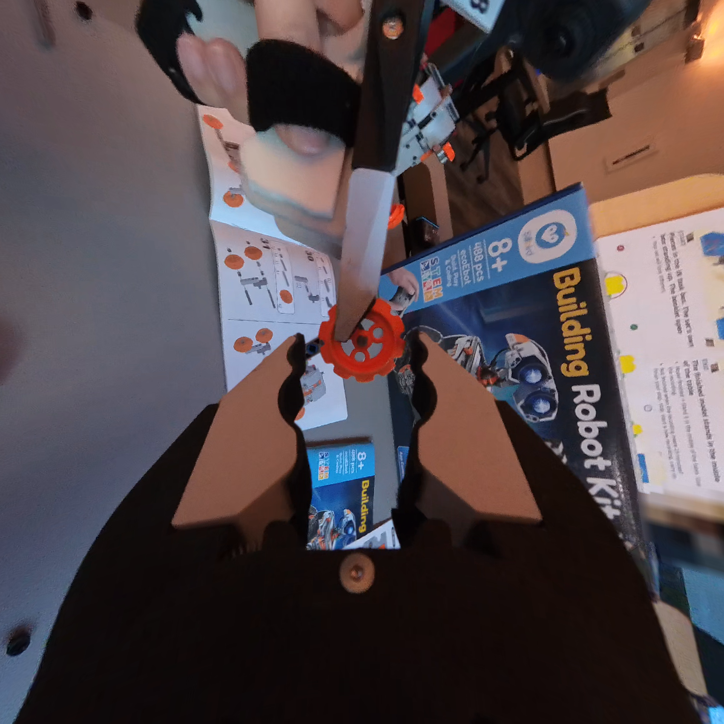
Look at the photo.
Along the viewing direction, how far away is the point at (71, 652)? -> Close to 4.5 cm.
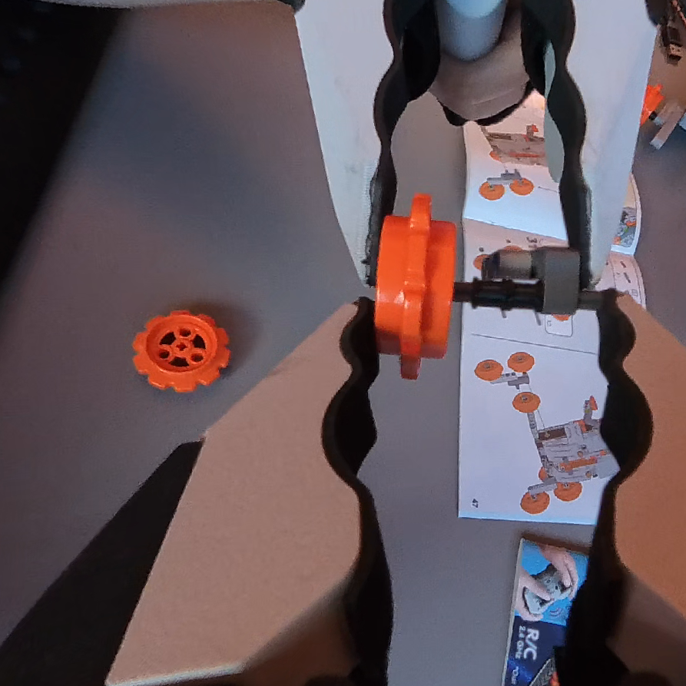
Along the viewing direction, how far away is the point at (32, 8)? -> Close to 36.9 cm.
